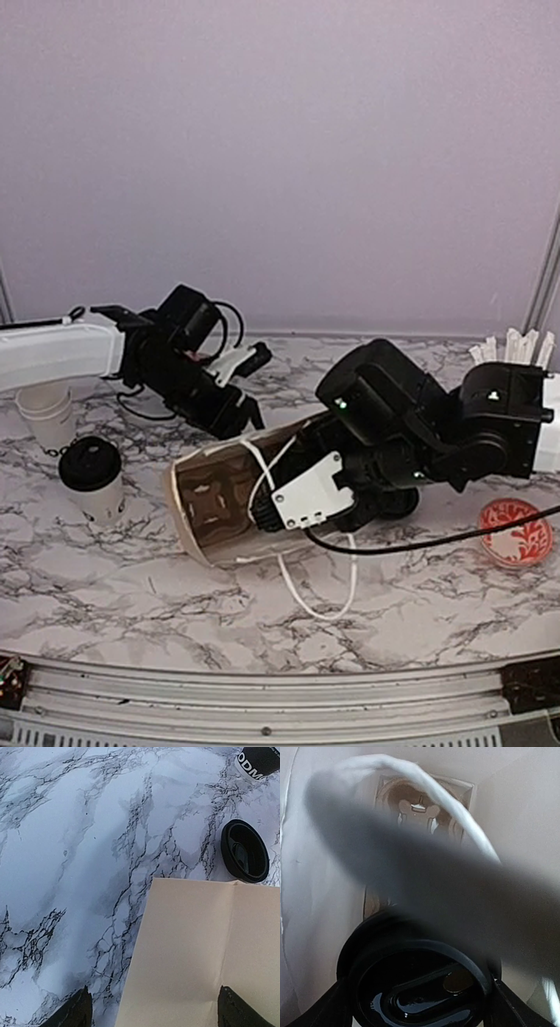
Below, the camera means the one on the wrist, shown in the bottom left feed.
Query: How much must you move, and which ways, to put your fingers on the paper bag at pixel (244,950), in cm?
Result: right: 4.9 cm, up: 1.8 cm, forward: 1.6 cm
